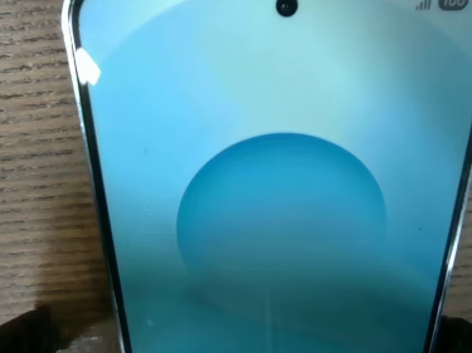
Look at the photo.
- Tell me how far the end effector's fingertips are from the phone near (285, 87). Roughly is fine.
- About 58 mm
